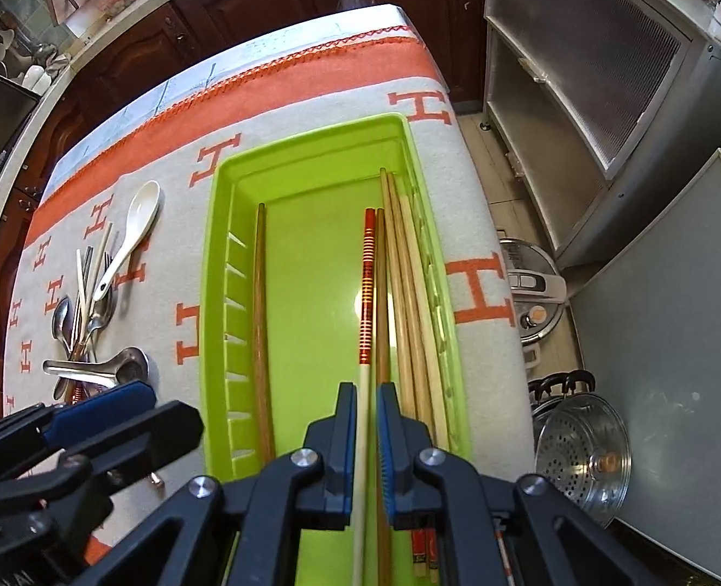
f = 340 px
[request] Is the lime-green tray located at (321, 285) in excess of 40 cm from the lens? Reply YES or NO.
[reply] NO
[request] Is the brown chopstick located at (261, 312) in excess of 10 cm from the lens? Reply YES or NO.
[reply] YES
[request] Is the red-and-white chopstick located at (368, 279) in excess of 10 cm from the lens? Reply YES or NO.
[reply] YES
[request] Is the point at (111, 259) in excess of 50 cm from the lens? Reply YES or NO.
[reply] NO
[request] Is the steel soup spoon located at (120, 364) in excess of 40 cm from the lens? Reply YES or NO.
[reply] NO
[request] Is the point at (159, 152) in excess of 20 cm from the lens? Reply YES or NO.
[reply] YES
